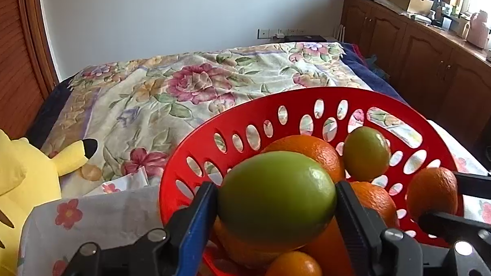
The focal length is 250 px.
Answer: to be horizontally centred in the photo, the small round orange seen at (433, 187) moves left.
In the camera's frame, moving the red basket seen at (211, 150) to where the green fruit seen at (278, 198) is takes 5.9 cm to the right, 0.5 cm down and 11.5 cm back.
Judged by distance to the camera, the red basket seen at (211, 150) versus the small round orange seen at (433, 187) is farther.
